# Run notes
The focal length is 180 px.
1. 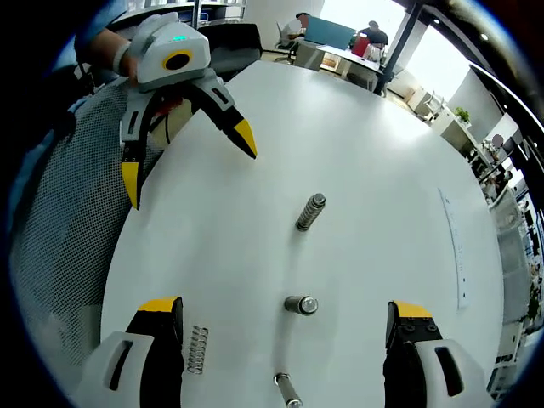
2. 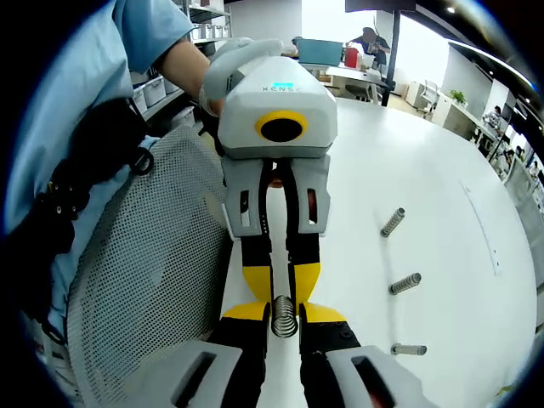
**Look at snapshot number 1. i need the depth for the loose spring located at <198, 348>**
125 mm.

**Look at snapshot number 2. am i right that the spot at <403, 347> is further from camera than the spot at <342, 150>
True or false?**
False

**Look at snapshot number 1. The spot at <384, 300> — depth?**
Depth: 183 mm.

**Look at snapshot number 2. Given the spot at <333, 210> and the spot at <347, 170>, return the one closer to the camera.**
The spot at <333, 210> is closer.

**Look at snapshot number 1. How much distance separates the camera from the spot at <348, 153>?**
About 289 mm.

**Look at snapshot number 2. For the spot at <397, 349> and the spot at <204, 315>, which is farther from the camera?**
The spot at <204, 315> is farther.

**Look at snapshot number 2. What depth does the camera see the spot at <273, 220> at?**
270 mm.

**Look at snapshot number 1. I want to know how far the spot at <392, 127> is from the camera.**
Depth: 394 mm.

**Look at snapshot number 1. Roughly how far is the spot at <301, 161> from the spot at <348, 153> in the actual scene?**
approx 99 mm

